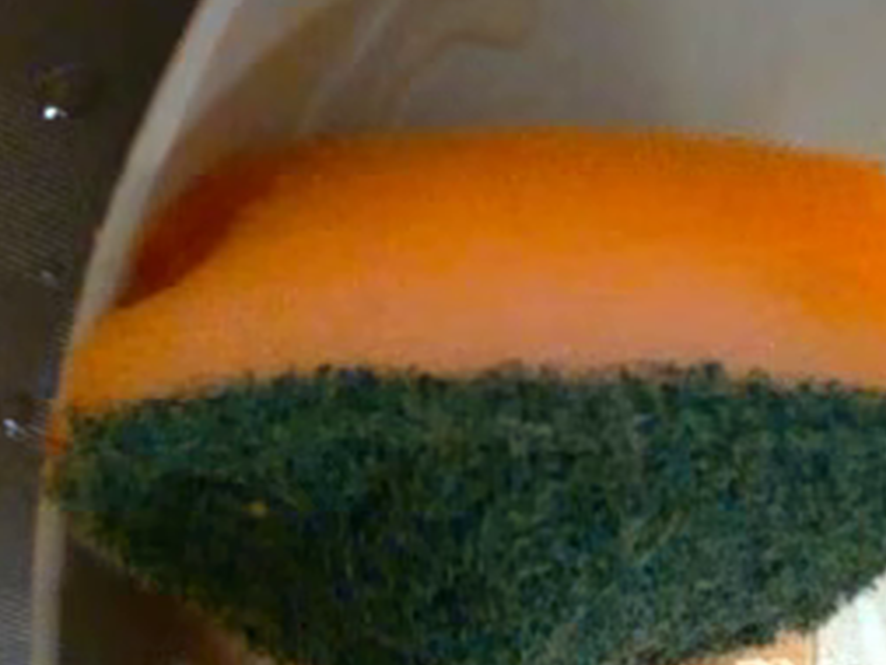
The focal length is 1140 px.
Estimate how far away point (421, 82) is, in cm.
8.6
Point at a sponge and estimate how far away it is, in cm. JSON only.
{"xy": [534, 393], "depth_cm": 6.7}
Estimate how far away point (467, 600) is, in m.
0.071
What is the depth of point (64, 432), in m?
0.070
